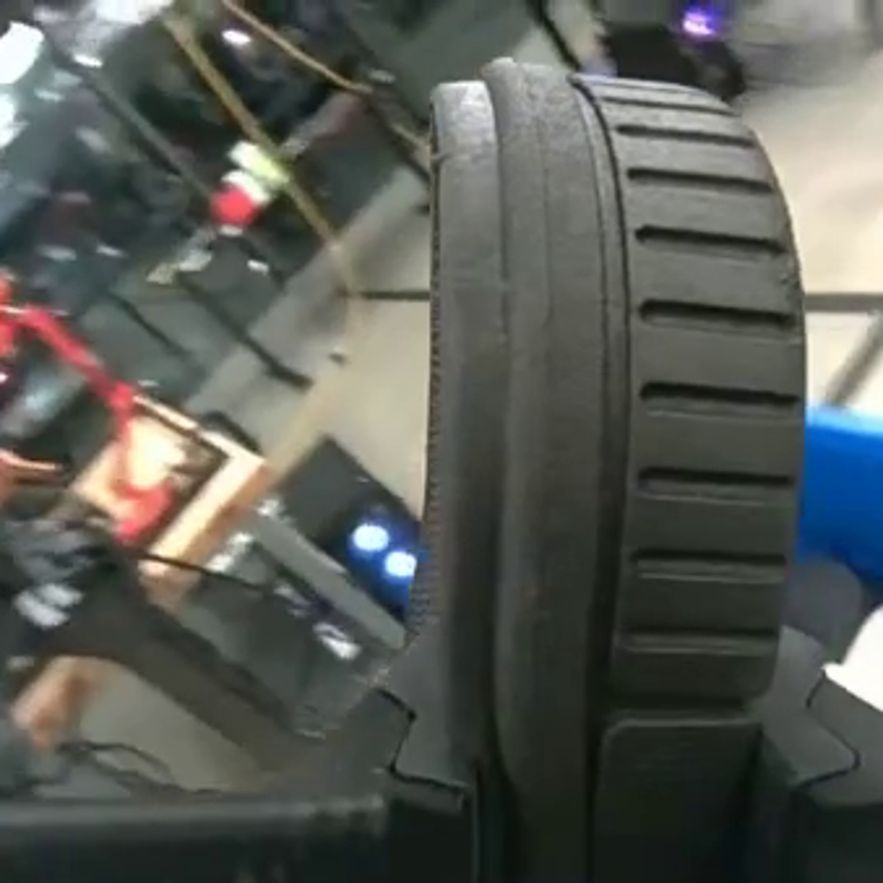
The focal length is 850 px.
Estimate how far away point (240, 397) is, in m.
4.53
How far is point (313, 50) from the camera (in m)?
4.29
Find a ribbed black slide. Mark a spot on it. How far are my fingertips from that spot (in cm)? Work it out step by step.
Where the fingertips would meet: at (589, 607), depth ≈ 10.9 cm
Ribbed black slide: at (613, 470), depth ≈ 6.6 cm
Ahead = object depth - fingertip depth = 6.6 - 10.9 = -4.3 cm
Right of the fingertips ≈ -0.2 cm
Down from the fingertips ≈ -1.8 cm
Distance = √(ahead² + right² + down²) = √((-4.3)² + (-0.2)² + (-1.8)²) = 4.7 cm
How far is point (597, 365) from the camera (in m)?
0.07
